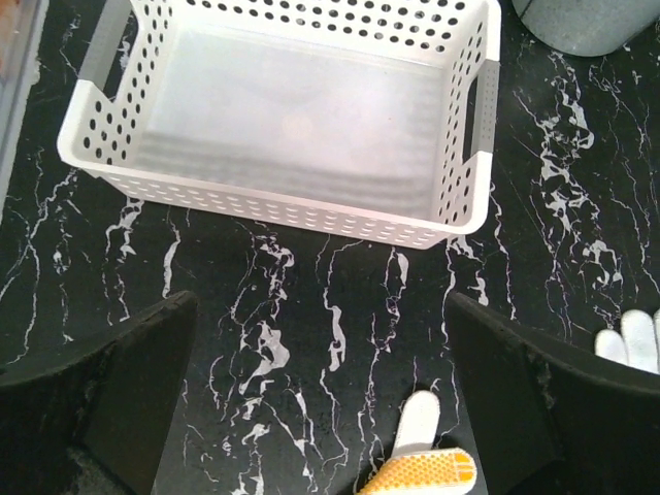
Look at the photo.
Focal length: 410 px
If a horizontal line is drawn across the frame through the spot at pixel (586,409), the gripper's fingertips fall above it.
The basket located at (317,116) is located 27 cm from the end effector's fingertips.
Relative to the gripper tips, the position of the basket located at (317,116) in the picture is higher.
